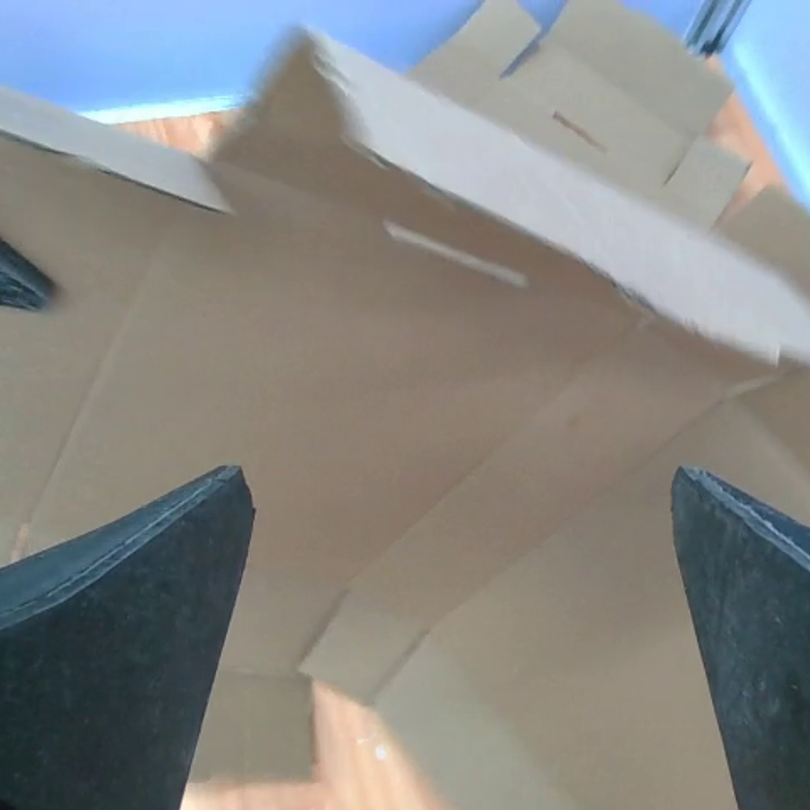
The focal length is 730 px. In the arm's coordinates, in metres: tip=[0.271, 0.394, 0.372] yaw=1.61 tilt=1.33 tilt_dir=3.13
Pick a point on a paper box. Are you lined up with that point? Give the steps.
Paper box: pixel (417, 307)
Where the gripper would land if it went straight down: (352, 659)
Offset right in the image: about 0.005 m
Offset up in the image: about 0.094 m
Image right, in the arm's axes = (cos(yaw), sin(yaw)) = (cos(1.61), sin(1.61)) = (-0.039, 0.999)
Image up, in the arm's axes = (-sin(yaw), cos(yaw)) = (-0.999, -0.039)
Move = offset right * image right + offset up * image up = 0.005 * (-0.039, 0.999) + 0.094 * (-0.999, -0.039) = (-0.094, 0.001) m
New position = tip + move = (0.271, 0.394) + (-0.094, 0.001) = (0.177, 0.395) m
Length of the move = sqrt((-0.094)^2 + 0.001^2) = 0.094 m
Lined up (within 0.02 m)? 0.094 >= 0.02, so no
